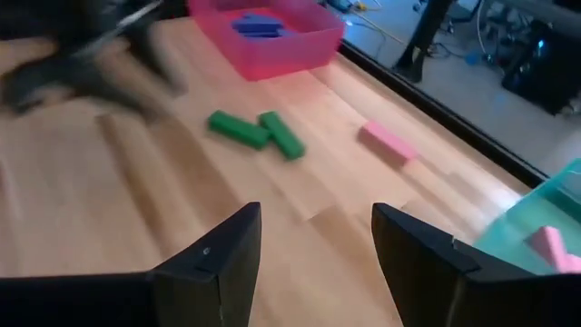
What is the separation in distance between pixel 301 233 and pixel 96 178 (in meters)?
0.210

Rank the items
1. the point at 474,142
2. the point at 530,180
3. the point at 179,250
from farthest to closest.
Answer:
the point at 474,142 > the point at 530,180 > the point at 179,250

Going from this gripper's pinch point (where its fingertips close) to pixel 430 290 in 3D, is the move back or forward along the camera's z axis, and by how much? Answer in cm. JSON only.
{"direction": "back", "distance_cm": 3.8}

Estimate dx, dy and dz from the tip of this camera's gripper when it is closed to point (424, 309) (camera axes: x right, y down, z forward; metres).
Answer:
(0.022, 0.018, -0.035)

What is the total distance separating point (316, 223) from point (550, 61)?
2685 mm

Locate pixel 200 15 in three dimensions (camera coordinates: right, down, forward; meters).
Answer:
(-0.166, -0.254, 0.506)

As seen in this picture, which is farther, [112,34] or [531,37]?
[531,37]

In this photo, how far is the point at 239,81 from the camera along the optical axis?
0.441 metres

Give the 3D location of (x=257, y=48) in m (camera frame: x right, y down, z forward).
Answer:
(-0.054, -0.156, 0.402)

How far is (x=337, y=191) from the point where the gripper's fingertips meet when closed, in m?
0.221

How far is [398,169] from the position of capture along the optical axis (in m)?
0.365

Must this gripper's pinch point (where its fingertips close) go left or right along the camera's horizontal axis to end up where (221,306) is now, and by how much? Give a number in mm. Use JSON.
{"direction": "left", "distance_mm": 26}

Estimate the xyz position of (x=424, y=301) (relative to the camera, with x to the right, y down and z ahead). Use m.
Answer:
(0.032, 0.034, 0.074)

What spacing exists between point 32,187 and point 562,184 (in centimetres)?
56.4

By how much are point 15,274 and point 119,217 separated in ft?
0.252

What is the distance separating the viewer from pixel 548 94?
2.181m

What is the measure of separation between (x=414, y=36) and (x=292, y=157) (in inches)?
87.89

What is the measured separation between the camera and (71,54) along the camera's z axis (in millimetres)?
231

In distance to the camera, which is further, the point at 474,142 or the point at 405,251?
the point at 474,142

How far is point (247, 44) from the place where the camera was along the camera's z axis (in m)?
0.397

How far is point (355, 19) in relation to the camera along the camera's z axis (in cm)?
300.5

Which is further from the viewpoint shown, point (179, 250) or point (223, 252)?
point (179, 250)

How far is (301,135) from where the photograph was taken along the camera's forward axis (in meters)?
0.380

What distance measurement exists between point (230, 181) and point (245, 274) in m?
0.241

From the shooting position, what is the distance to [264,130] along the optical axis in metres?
0.353

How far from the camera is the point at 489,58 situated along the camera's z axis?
2.690 meters

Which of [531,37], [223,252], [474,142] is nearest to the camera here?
[223,252]
